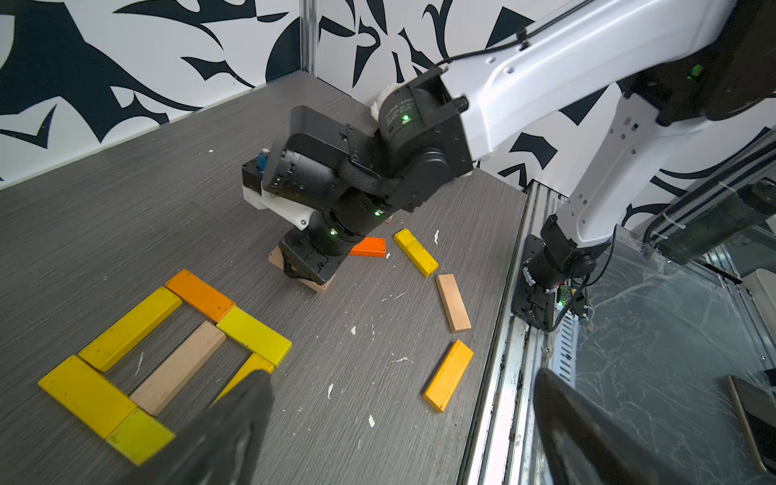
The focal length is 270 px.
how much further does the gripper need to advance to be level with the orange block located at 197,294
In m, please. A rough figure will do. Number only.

0.22

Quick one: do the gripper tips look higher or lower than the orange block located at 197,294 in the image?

Lower.

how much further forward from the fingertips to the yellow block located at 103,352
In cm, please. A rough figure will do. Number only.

14

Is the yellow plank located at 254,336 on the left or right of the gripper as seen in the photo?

left

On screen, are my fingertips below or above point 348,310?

Below.

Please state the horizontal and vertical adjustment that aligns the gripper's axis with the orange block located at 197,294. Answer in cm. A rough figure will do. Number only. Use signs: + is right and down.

(-26, 14)

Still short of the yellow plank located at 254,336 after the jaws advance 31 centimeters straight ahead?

No.

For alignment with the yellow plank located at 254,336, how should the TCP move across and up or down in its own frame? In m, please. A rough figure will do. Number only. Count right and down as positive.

(-0.17, 0.17)

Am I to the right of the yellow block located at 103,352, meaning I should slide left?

Yes.

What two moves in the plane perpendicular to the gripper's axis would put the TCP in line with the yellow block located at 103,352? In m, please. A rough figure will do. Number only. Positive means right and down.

(-0.31, 0.15)

